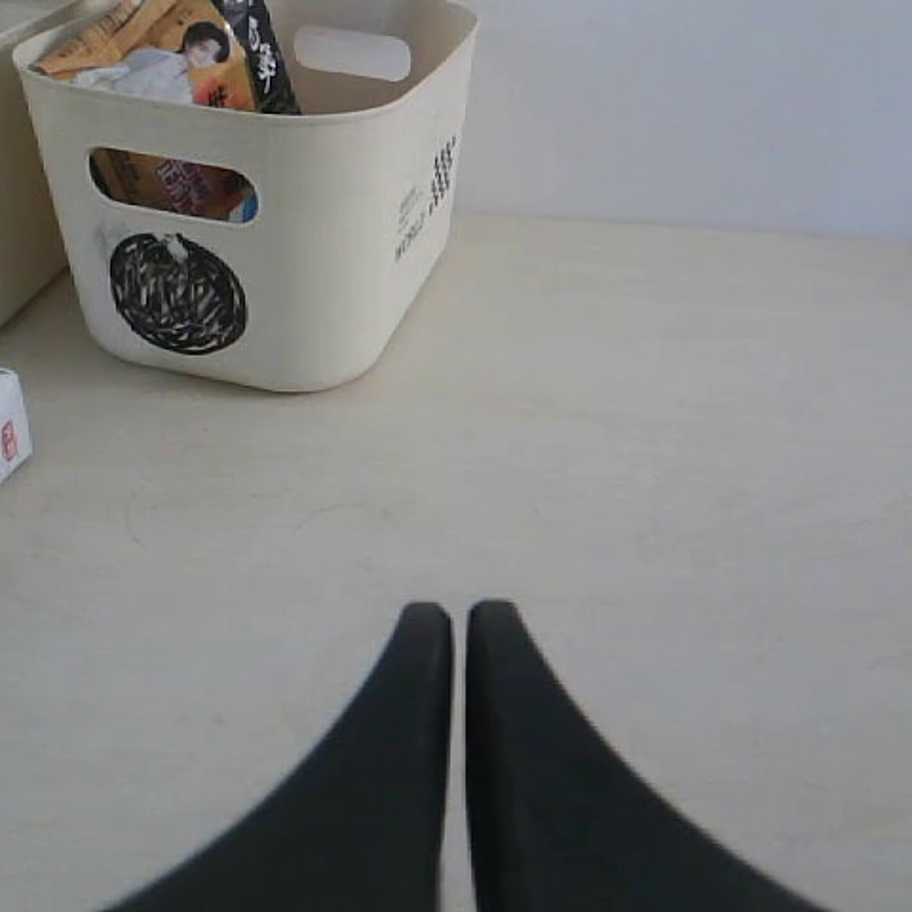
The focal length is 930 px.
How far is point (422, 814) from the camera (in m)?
0.072
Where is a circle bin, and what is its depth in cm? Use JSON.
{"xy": [352, 179], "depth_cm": 39.7}
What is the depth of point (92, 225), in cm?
42.2
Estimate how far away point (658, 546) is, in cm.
39.6
